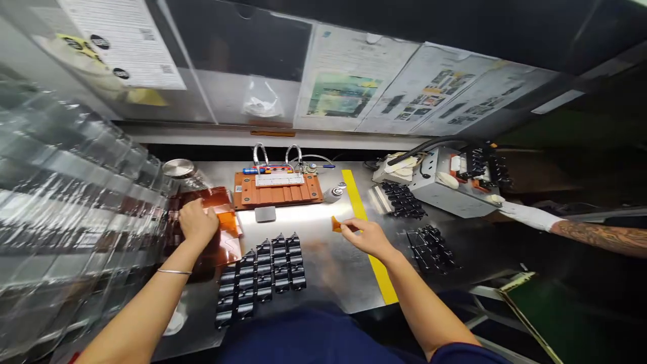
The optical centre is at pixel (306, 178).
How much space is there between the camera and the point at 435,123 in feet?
1.786

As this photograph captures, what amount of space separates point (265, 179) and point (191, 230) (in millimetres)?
270

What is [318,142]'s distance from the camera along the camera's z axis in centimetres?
58.0

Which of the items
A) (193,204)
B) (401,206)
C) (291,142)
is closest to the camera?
(193,204)

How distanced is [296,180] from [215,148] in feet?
4.024

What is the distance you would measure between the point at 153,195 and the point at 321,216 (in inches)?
20.77

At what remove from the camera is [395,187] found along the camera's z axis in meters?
0.679

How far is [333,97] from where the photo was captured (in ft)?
1.301

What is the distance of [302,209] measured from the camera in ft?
2.106

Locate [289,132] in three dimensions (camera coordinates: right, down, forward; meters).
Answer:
(-0.056, -0.204, 0.525)

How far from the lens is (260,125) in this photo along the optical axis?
475 millimetres

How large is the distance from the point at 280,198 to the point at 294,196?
0.164 ft

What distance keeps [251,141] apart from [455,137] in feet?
2.633

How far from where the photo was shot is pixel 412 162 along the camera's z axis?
699 millimetres

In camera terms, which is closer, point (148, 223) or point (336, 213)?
point (148, 223)

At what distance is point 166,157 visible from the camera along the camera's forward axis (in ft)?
5.406

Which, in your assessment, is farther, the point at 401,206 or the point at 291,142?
the point at 401,206

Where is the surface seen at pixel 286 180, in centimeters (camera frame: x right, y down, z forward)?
(-7.1, 0.4, 56.0)

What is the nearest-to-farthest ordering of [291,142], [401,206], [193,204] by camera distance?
[193,204] → [291,142] → [401,206]

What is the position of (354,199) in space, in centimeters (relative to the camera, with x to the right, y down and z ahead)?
(20.3, 11.3, 67.4)

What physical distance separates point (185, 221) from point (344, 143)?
57.2cm

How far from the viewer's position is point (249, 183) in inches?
21.61

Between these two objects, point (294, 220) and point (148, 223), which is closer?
point (148, 223)
